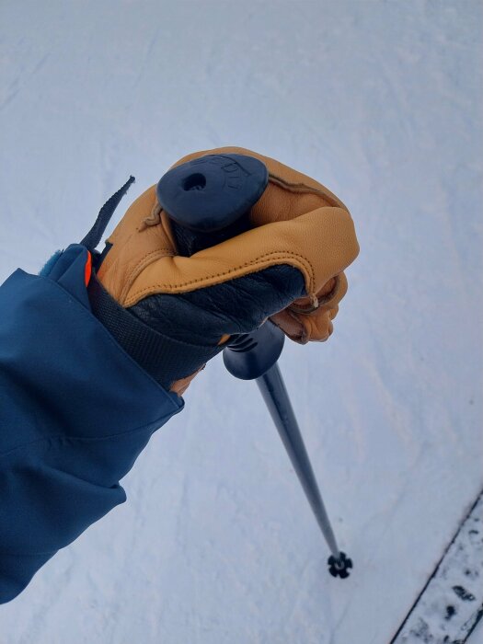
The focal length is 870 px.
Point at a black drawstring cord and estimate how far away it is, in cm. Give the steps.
Pixel: (105, 217)
Endpoints: (86, 247), (131, 176)
Size in the image = √((131 − 86)² + (247 − 176)²) = 84 px
Physical size ≈ 4.8 cm
Distance from the camera = focal length × physical size / size in the image = 870 × 4.8 / 84 = 49.7 cm
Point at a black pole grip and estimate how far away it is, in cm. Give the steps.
Pixel: (211, 199)
Endpoints: (172, 226), (261, 162)
Size in the image = √((261 − 172)² + (226 − 162)²) = 110 px
Physical size ≈ 5.3 cm
Distance from the camera = focal length × physical size / size in the image = 870 × 5.3 / 110 = 41.9 cm
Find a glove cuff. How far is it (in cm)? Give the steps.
Pixel: (147, 339)
Endpoints: (87, 293), (192, 373)
Size in the image = √((192 − 87)² + (373 − 293)²) = 132 px
Physical size ≈ 6.5 cm
Distance from the camera = focal length × physical size / size in the image = 870 × 6.5 / 132 = 42.8 cm
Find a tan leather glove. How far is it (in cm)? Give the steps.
Pixel: (259, 248)
Endpoints: (103, 261), (357, 245)
Size in the image = √((357 − 103)² + (261 − 245)²) = 255 px
Physical size ≈ 13.1 cm
Distance from the camera = focal length × physical size / size in the image = 870 × 13.1 / 255 = 44.7 cm
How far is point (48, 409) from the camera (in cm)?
41.8
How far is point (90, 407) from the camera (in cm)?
42.0
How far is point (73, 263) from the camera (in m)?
0.443
